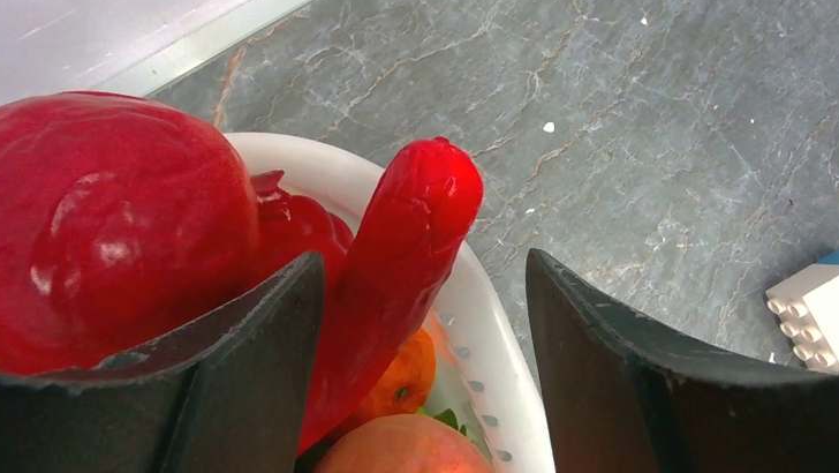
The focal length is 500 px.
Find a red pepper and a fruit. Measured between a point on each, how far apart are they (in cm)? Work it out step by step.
Red pepper: at (420, 216), depth ≈ 12.7 cm
Fruit: at (399, 443), depth ≈ 16.7 cm
Offset in the image plane ≈ 7.8 cm
Depth offset = 16.7 − 12.7 = 4.0 cm
Total distance = √(offset in the image plane² + depth offset²) = √(7.8² + 4.0²) = 8.8 cm
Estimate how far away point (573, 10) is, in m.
0.33
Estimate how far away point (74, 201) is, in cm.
9.8
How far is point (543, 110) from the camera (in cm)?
32.0
